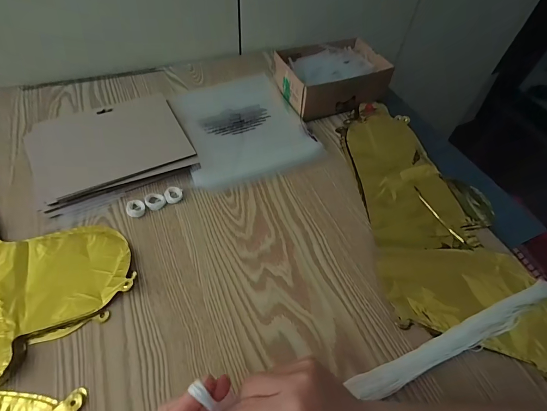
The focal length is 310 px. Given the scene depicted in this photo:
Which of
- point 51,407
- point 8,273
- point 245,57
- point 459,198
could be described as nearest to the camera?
point 51,407

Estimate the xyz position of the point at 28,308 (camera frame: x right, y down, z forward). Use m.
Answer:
(-0.266, 0.111, 0.340)

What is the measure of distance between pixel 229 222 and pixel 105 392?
22.6cm

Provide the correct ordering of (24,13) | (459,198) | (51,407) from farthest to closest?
(24,13) > (459,198) > (51,407)

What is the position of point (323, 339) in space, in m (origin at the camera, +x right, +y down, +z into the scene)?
(0.055, 0.147, 0.345)

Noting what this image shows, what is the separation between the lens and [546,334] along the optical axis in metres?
0.358

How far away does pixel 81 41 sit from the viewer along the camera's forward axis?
63.1cm

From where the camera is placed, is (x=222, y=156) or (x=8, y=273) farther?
(x=222, y=156)

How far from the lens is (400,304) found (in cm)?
36.8

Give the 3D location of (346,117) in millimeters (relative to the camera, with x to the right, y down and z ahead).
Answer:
(135, -163, 580)

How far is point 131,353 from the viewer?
1.069ft

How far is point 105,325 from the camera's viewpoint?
0.341 m

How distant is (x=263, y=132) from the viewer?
0.533m

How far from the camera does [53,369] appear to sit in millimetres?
314

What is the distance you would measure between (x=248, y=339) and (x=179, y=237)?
158 millimetres

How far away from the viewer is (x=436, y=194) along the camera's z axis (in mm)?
475

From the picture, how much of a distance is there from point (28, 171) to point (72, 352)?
28.9 cm

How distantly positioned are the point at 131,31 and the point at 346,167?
1.798 ft

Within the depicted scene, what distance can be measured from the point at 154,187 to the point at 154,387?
0.259 metres

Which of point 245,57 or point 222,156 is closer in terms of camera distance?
point 222,156

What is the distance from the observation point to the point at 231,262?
39.5 centimetres

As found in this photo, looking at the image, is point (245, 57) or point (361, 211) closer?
point (361, 211)

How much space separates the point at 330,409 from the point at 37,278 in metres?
0.349
